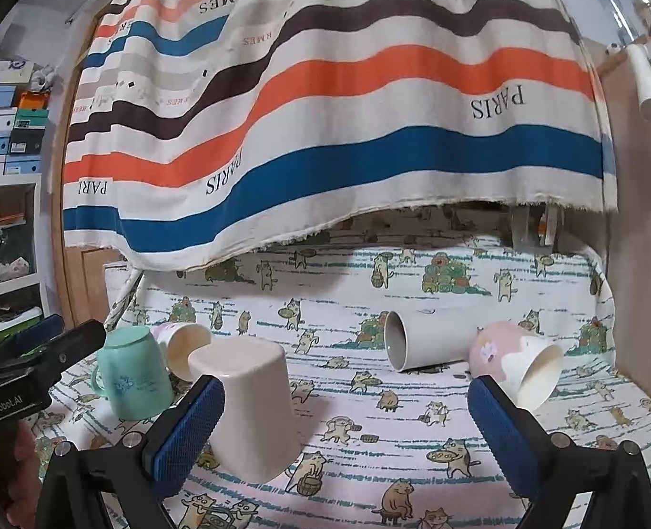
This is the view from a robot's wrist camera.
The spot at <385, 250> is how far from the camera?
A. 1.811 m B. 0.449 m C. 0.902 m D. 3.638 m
B
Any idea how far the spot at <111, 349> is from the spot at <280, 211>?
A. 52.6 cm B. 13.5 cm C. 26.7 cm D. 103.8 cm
C
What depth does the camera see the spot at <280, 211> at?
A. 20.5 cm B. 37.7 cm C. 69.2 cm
B
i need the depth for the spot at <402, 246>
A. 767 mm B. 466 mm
B
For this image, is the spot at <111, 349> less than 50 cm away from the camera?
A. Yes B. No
A
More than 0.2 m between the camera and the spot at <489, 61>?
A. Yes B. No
A
